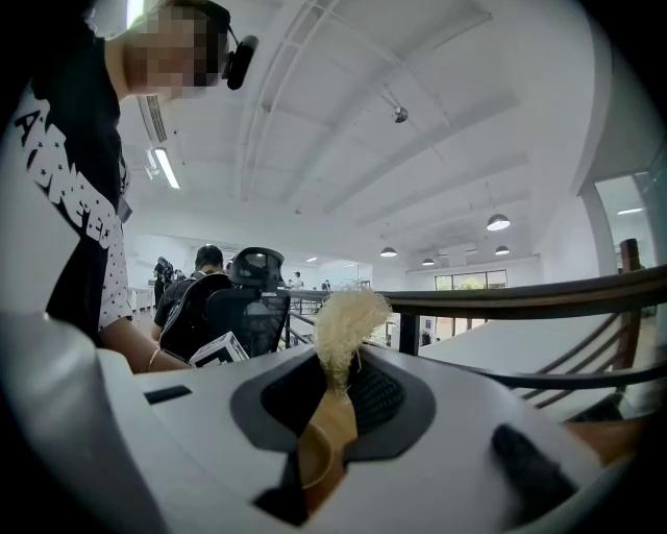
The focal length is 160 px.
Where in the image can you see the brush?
(343, 321)

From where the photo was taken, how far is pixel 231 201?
12.410 feet

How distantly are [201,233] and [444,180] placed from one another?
6.600 metres

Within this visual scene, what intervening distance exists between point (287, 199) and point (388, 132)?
3.226 metres

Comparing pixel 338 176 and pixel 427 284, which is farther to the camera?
pixel 427 284

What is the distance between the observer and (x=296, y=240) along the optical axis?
4777 millimetres

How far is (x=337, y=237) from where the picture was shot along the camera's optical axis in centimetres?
547.2

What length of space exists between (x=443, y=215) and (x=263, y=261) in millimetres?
5722

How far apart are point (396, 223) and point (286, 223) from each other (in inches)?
153.26

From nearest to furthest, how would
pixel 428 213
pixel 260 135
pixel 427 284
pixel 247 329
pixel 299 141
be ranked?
pixel 247 329
pixel 260 135
pixel 299 141
pixel 428 213
pixel 427 284

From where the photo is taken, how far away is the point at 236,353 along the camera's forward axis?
172mm

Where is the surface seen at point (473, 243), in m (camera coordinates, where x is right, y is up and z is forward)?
(5.235, 0.900, 4.889)

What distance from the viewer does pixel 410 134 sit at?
229.1 centimetres

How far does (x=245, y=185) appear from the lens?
3299 mm

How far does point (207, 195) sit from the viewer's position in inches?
134.60

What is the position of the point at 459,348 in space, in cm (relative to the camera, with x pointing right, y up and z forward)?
(135.4, -91.0, 137.2)

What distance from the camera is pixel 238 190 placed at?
342.7cm

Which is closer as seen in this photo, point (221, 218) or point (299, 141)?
point (299, 141)
